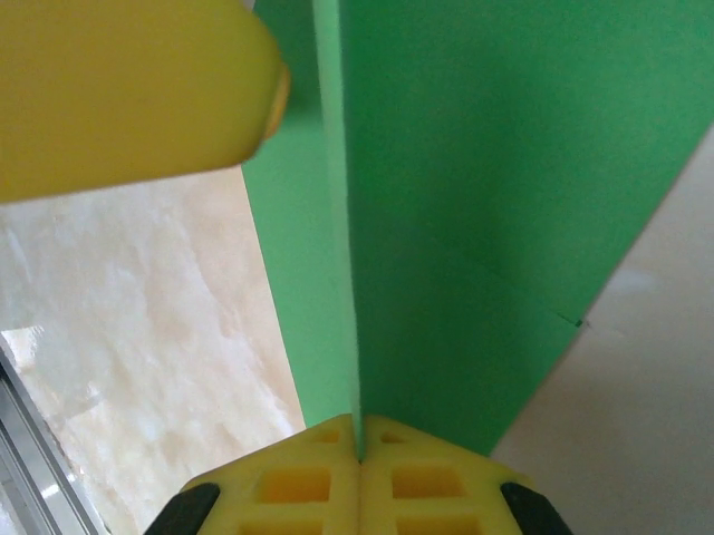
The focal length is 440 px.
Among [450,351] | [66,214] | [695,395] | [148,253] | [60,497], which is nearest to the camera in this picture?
[695,395]

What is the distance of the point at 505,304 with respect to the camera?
0.275 feet

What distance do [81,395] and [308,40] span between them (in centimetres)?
16.1

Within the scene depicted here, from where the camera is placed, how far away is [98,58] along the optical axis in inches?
1.43

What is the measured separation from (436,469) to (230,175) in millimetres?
89

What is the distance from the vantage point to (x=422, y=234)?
0.295 ft

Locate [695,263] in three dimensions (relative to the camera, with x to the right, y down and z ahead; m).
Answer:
(0.052, -0.001, 0.067)

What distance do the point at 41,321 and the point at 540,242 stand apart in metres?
0.203

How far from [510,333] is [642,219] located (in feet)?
0.097

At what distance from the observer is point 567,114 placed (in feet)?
0.241

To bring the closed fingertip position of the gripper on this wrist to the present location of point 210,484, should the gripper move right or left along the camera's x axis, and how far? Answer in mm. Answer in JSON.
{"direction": "left", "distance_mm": 22}

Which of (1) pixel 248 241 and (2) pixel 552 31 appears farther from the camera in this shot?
(1) pixel 248 241

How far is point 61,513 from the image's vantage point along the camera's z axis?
0.645ft

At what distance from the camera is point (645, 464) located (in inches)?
2.88

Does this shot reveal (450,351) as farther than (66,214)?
No

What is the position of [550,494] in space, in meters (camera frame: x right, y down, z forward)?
(0.036, 0.042, 0.082)

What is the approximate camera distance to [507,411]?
0.085 metres

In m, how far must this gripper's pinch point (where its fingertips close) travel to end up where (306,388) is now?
0.024

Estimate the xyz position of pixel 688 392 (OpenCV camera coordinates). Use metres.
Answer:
(0.053, 0.019, 0.069)

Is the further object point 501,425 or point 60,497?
point 60,497

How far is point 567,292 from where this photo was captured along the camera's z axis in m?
0.078

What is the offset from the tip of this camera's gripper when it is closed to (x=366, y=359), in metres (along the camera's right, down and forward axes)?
(0.001, -0.016, 0.004)

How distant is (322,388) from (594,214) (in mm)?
72

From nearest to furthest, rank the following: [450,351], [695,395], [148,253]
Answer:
[695,395], [450,351], [148,253]

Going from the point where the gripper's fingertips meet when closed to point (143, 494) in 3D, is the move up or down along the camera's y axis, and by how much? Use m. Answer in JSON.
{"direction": "down", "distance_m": 0.045}

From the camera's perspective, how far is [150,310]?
144 millimetres

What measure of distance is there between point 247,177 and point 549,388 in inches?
3.41
